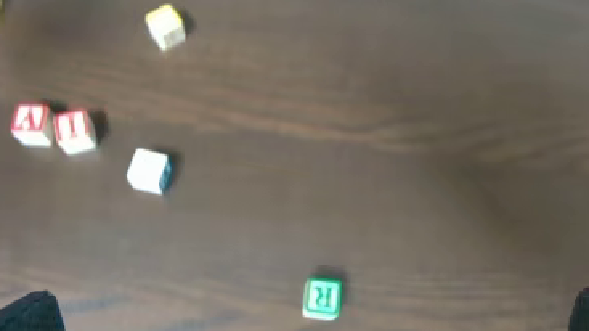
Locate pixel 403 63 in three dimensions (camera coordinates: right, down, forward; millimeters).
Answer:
(126, -117, 590)

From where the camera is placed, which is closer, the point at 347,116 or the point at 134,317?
the point at 134,317

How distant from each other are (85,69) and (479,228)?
44.7 centimetres

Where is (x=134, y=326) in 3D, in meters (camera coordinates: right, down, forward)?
(-0.142, 0.143, 0.472)

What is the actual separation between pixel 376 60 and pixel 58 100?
0.348 meters

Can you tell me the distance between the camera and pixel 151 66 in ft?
1.875

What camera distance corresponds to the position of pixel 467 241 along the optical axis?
51.5cm

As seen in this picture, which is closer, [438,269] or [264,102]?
[438,269]

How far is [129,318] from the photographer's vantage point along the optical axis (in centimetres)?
47.4

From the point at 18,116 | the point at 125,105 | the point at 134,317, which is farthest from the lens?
the point at 125,105

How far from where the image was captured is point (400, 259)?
506 millimetres

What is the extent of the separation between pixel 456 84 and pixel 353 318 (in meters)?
0.284

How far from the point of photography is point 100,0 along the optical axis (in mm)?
601

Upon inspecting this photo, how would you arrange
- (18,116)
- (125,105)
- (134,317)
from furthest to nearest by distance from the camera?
(125,105), (18,116), (134,317)

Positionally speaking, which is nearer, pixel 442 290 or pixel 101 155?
pixel 442 290

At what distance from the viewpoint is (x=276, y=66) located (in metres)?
0.579

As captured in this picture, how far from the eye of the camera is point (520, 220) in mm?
526

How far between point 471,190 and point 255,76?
26.0 centimetres

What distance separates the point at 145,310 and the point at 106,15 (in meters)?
0.334

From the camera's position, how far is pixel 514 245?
1.693ft

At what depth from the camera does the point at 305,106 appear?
562 mm

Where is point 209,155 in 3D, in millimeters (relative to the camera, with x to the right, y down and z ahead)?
(-86, -11, 536)

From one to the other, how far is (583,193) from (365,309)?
266 mm
